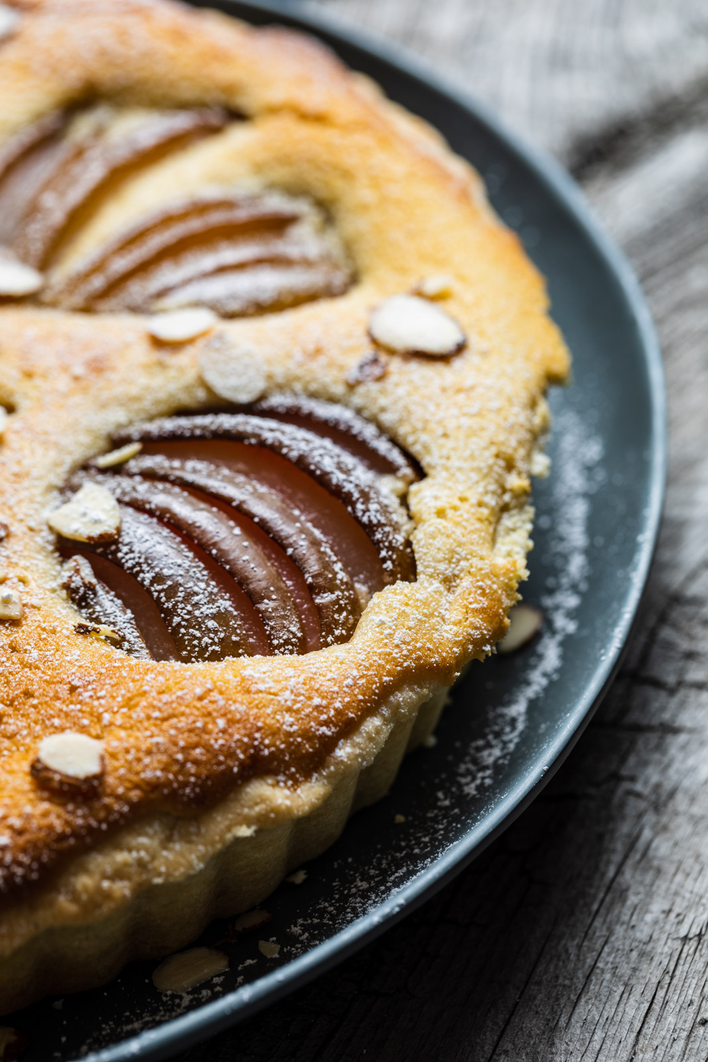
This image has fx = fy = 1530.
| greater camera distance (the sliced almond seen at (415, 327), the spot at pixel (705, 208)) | the spot at pixel (705, 208) |
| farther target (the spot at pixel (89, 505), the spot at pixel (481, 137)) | the spot at pixel (481, 137) |
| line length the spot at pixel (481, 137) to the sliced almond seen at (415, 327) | 3 in |
